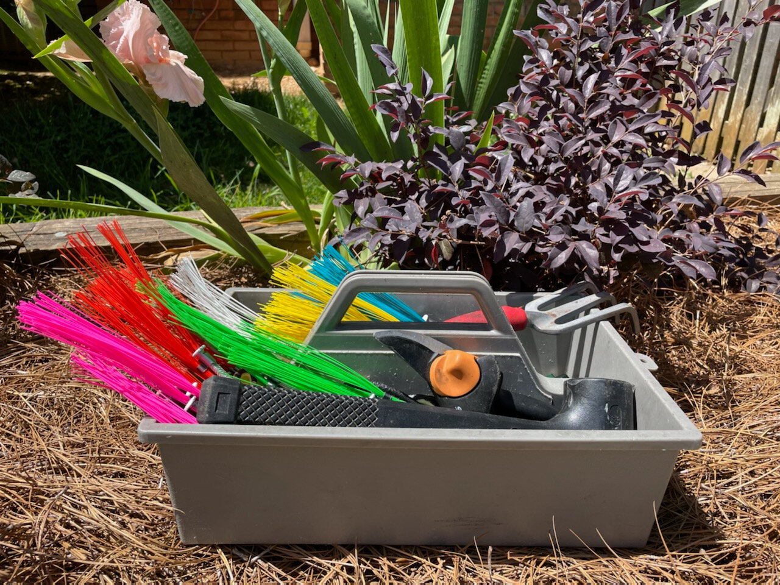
Distance from camera to the green strap leaf at 205,194 minus distance to the gray metal tool at 575,309: what is it?
1. 269 millimeters 2. 130 millimeters
Answer: 2. 130 millimeters
Relative to the camera, is the gray plastic tool tote at 434,458 nearer than the spot at pixel 741,459?
1. Yes 2. No
Answer: 1. Yes
In this picture, how far from the camera is the red marking whisker bundle at 130,301?
1. 709 millimeters 2. 432 millimeters
Answer: 1. 709 millimeters
The spot at pixel 237,498 — depth?
1. 1050 millimeters 2. 637 millimeters 3. 386 millimeters 4. 1730 millimeters
Answer: 2. 637 millimeters
If I drew a straight line from the green strap leaf at 205,194 to the red marking whisker bundle at 130,301, how long would it be?
1. 109 millimeters 2. 208 millimeters
Answer: 2. 208 millimeters
How far away from the viewer does the spot at pixel 63,399 sit?
1. 853 millimeters 2. 571 millimeters 3. 1275 millimeters
Answer: 1. 853 millimeters
What is the direct line distance between the gray metal tool at 575,309 and the gray plastic tool tote at 434,458?
1. 209 millimeters 2. 124 millimeters 3. 74 millimeters
Answer: 1. 209 millimeters
How far is the spot at pixel 741,459 away from the spot at pixel 415,347?
1. 298 millimeters 2. 505 millimeters 3. 856 millimeters 4. 1450 millimeters
Answer: 1. 298 millimeters
